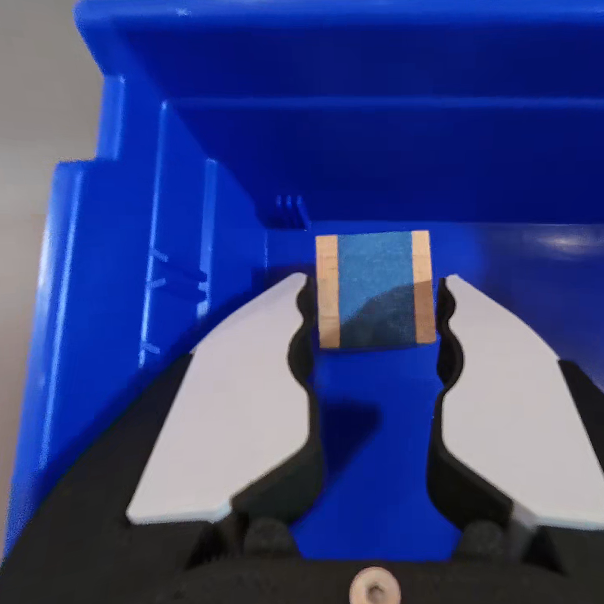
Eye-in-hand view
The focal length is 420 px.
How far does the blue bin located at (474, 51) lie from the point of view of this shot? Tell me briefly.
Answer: The range from the camera to the blue bin located at (474, 51) is 0.089 meters.
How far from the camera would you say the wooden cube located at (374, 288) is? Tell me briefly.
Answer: The estimated depth of the wooden cube located at (374, 288) from the camera is 0.138 meters.
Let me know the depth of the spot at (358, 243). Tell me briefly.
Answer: The range from the camera to the spot at (358, 243) is 0.142 meters.
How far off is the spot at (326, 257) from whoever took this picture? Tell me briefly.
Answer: Looking through the camera, the spot at (326, 257) is about 0.143 meters away.
